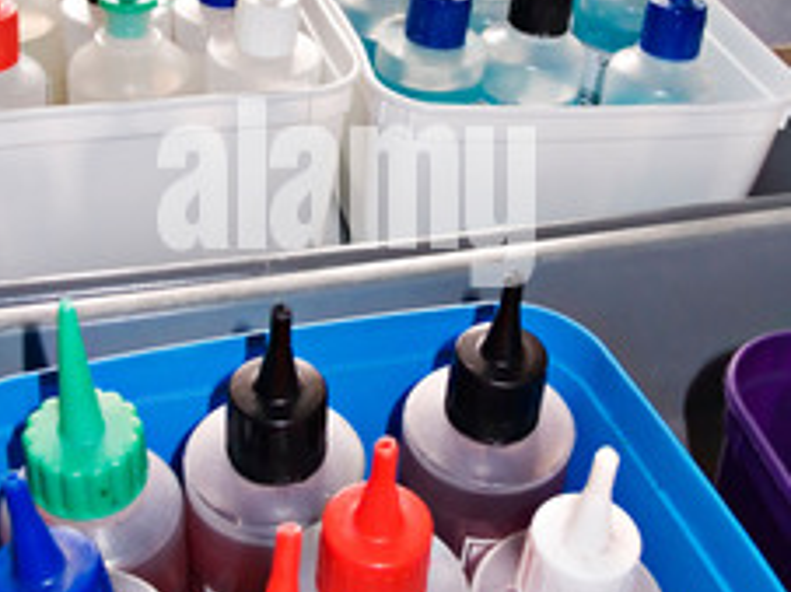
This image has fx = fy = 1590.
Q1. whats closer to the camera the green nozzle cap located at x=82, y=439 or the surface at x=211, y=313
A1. the green nozzle cap located at x=82, y=439

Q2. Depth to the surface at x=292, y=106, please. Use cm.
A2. 72.7 centimeters

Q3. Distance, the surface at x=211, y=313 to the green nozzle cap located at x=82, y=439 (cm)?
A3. 12.8 centimeters

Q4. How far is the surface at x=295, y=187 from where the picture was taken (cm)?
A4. 76.1 centimeters

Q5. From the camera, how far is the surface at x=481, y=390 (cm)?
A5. 55.5 centimeters

